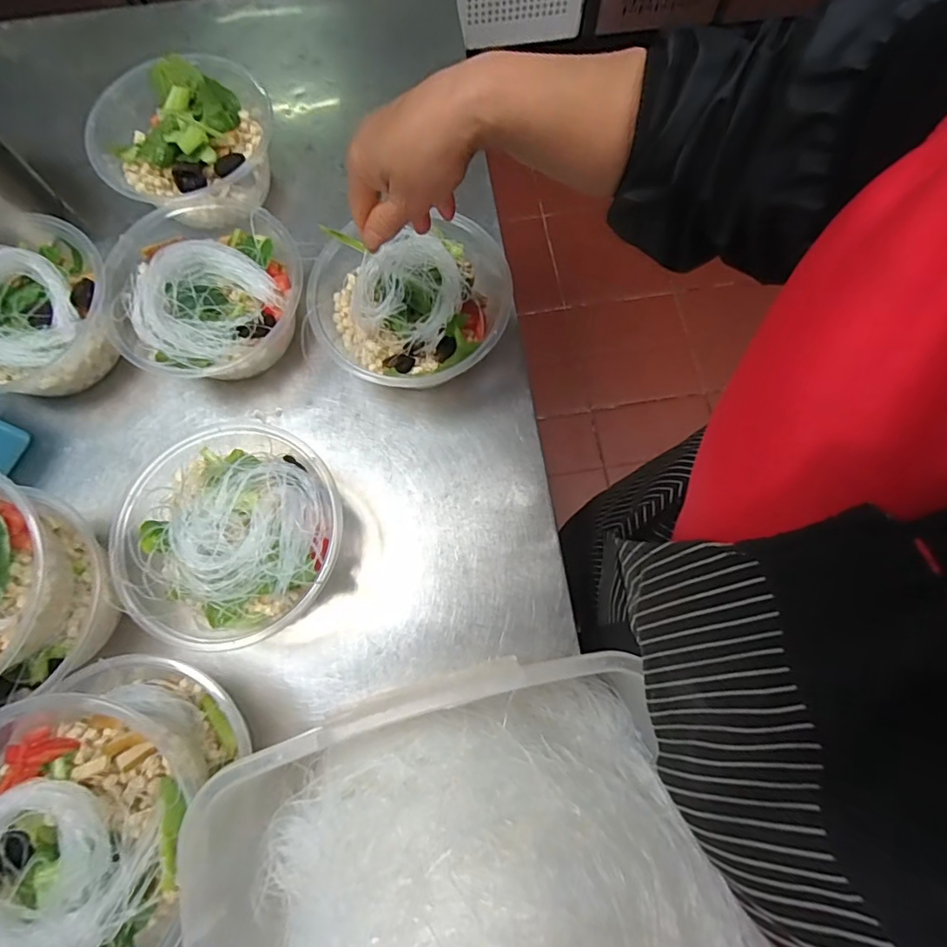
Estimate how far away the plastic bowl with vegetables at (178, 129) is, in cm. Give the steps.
Opposite edges: (84, 133), (272, 132)
Actual span ~ 18.4 cm
Span in pixels = sqrt((272 - 84)**2 + (133 - 132)**2) = 188 px
Focal length ~ 530 px
Distance from the camera = focal length * actual span / span in pixels = 530 * 18.4 / 188 = 51.9 cm
